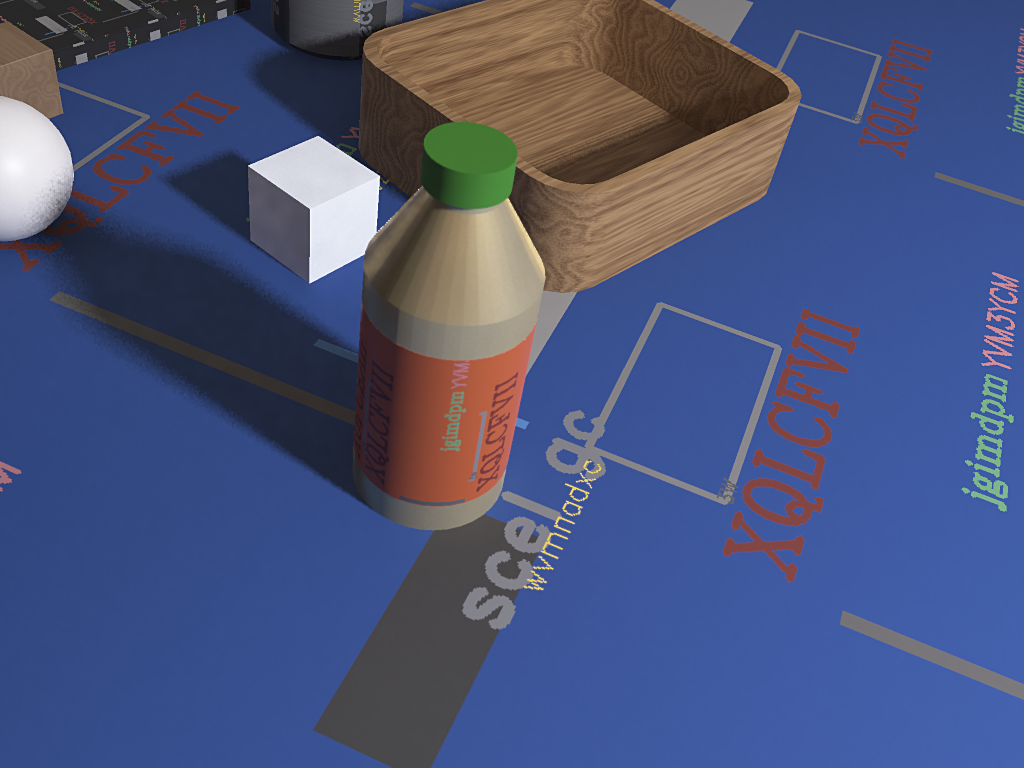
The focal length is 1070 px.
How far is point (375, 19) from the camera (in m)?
0.663
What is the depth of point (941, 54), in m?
0.812
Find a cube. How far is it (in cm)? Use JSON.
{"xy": [312, 207], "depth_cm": 49.1}
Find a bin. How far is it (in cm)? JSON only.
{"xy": [585, 120], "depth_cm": 66.2}
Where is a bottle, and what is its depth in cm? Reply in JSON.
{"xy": [445, 336], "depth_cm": 35.2}
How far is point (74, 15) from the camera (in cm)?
64.8
